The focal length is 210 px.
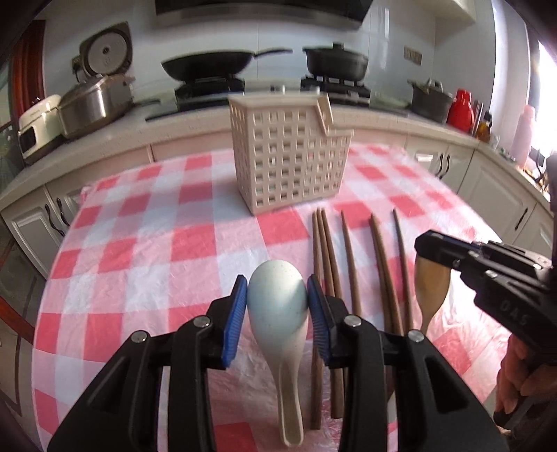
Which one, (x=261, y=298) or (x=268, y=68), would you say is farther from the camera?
(x=268, y=68)

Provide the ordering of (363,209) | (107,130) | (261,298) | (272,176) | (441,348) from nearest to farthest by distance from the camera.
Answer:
(261,298)
(441,348)
(272,176)
(363,209)
(107,130)

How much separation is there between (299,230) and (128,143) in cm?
40.6

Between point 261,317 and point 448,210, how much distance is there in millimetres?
416

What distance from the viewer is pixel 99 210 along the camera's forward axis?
0.969 feet

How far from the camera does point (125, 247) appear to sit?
0.776ft

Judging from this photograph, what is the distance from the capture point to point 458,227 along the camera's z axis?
286 millimetres

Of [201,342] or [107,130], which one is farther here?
[107,130]

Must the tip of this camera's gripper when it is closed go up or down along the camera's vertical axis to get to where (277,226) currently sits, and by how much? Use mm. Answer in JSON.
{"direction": "up", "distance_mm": 37}

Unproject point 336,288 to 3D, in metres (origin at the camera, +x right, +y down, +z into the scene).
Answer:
(0.059, 0.060, 0.203)

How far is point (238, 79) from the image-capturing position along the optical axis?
54.8cm

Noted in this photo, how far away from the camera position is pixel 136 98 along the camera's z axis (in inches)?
27.70

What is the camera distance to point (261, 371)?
14.7 cm

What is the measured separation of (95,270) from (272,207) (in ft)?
0.854

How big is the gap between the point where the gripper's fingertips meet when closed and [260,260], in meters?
0.104

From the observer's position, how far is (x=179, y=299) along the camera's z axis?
19.2 cm

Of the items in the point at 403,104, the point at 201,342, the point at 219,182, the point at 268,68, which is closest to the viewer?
the point at 201,342

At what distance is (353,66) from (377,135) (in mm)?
287

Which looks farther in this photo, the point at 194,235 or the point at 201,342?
the point at 194,235

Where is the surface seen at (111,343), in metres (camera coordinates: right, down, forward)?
(-0.165, 0.114, 0.143)

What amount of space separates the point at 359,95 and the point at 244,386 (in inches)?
34.05

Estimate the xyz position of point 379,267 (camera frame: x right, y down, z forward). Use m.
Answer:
(0.118, 0.044, 0.227)

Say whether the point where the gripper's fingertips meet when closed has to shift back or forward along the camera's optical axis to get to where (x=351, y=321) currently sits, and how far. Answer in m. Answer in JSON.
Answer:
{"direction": "back", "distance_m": 0.053}

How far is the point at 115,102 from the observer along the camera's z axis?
0.485 metres

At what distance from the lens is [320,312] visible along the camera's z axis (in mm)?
90

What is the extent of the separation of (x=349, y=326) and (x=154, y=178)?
426mm

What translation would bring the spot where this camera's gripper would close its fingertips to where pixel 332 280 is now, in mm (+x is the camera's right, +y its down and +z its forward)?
(56, 18, 80)
